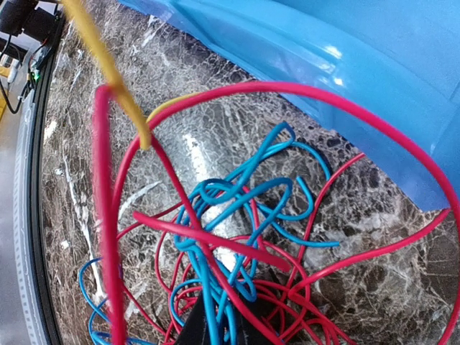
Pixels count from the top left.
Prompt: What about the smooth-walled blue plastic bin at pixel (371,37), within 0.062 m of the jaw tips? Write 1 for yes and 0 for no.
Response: 0

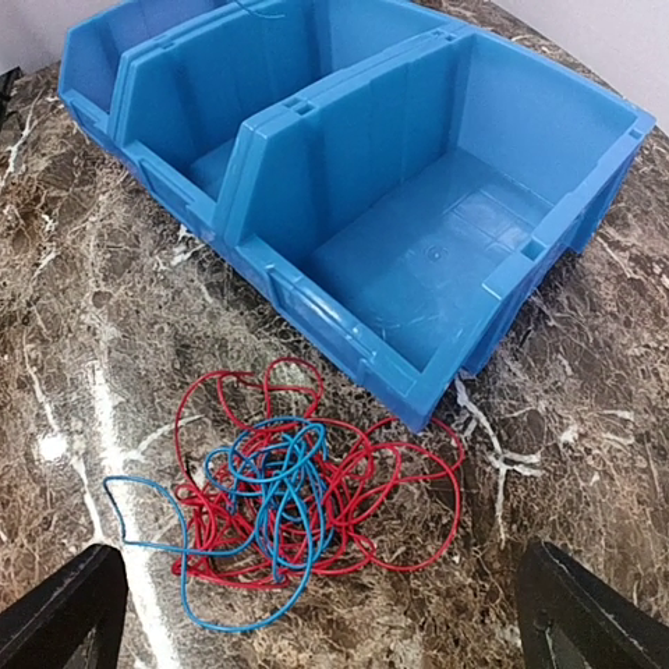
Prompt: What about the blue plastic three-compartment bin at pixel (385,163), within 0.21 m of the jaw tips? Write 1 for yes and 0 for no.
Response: 0

